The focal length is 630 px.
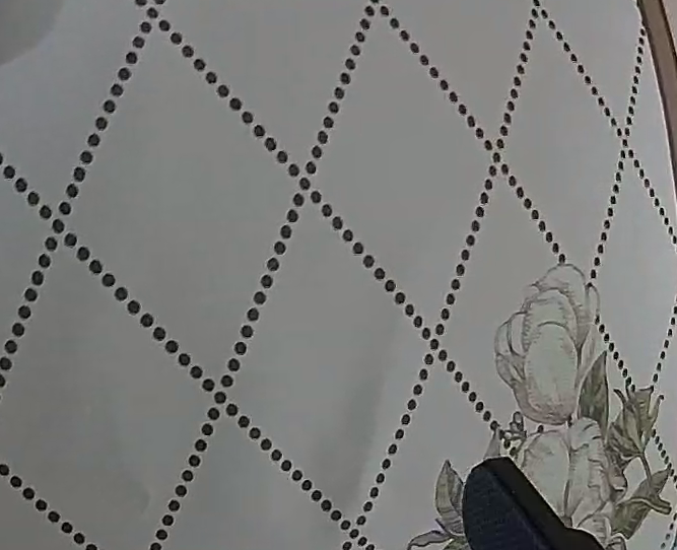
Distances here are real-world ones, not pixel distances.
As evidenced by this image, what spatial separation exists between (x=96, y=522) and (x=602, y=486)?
20.6 cm

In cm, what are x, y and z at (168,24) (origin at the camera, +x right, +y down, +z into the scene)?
(-4.7, -7.3, 16.6)

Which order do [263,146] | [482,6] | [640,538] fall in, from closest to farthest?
[263,146]
[482,6]
[640,538]

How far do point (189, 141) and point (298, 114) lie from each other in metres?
0.034

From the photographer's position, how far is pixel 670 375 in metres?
0.260

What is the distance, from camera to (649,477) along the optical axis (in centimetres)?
25.9

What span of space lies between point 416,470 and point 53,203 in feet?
0.474

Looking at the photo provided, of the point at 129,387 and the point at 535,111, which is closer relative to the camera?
the point at 129,387

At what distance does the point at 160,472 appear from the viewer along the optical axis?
0.564ft

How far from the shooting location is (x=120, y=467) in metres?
0.167

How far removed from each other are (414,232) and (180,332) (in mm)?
80

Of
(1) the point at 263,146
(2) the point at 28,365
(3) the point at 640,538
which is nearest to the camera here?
(2) the point at 28,365

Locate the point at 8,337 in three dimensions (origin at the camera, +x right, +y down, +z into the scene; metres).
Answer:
(-0.089, 0.017, 0.153)

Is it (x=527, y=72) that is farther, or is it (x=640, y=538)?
(x=640, y=538)

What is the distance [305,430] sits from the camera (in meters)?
0.189

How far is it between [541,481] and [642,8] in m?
0.209

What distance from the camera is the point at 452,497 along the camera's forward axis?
0.213 metres

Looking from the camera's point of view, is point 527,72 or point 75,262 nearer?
point 75,262

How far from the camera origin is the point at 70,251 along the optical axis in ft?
0.520

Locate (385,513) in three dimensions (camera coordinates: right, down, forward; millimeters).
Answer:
(18, 80, 202)

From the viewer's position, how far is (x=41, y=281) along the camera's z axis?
15.6 cm

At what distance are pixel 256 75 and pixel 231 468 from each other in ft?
0.386

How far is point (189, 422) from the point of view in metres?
0.174
